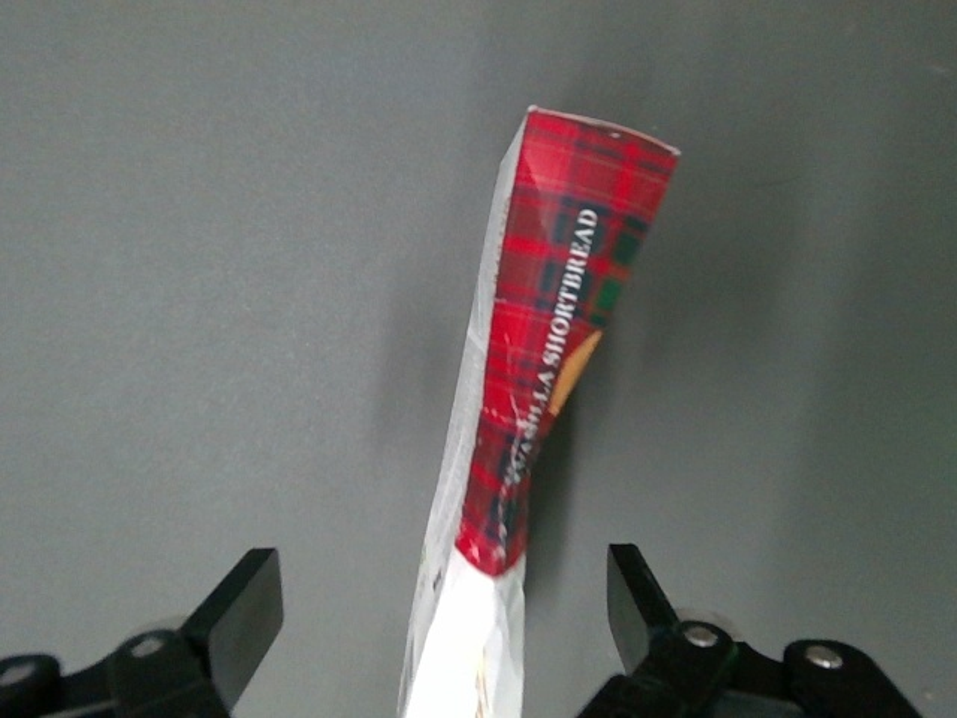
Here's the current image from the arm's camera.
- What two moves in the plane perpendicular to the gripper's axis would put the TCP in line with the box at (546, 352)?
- right: 27 mm; up: 59 mm
